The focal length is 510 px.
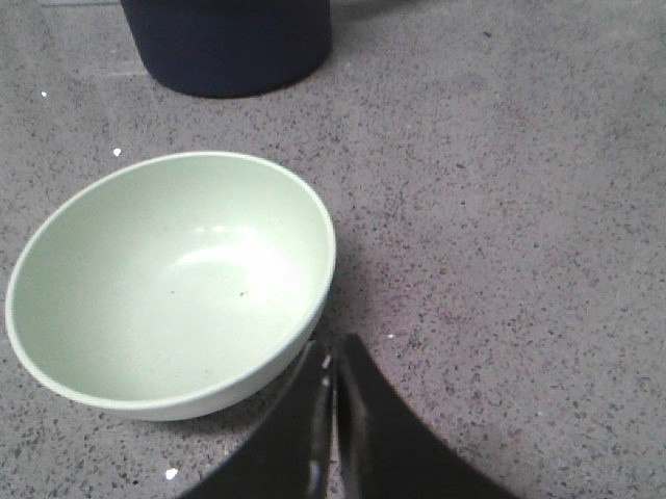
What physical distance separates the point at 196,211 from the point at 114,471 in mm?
131

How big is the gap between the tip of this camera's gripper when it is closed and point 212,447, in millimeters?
130

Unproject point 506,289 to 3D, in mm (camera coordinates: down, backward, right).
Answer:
(27, -264, 91)

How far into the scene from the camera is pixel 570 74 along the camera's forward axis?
1.285 feet

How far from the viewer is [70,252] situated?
0.244 m

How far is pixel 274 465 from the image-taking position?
68mm

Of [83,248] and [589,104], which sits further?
[589,104]

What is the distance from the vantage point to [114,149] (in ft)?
1.171

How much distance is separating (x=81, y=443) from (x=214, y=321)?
7.7cm

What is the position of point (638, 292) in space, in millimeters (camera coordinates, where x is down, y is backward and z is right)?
(28, -259, 155)

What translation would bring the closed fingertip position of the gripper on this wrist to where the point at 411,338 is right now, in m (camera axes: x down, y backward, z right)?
(0.017, -0.132, 0.037)

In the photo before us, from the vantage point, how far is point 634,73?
389 mm

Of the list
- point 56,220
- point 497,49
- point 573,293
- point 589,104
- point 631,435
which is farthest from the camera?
point 497,49

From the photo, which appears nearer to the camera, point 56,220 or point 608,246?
point 56,220

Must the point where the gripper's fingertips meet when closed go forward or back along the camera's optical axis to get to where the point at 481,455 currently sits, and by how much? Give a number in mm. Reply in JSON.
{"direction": "forward", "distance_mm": 95}

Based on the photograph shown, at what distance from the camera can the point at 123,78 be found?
1.371 ft

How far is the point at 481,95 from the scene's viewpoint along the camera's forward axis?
0.379 m

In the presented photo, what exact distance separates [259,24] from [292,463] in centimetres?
33.8

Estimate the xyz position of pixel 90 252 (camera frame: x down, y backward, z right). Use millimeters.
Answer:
(7, -254, -118)

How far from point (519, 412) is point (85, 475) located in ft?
0.606

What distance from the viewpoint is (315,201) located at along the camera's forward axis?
235mm

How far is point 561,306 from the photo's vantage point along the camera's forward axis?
0.256 m

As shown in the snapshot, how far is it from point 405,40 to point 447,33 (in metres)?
0.038

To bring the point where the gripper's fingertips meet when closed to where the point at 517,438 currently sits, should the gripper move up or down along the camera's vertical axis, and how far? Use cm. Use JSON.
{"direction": "down", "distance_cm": 5.2}

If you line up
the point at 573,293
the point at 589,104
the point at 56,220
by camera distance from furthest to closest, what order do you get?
the point at 589,104
the point at 573,293
the point at 56,220

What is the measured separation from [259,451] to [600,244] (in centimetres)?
26.3

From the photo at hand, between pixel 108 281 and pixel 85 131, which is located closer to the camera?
pixel 108 281
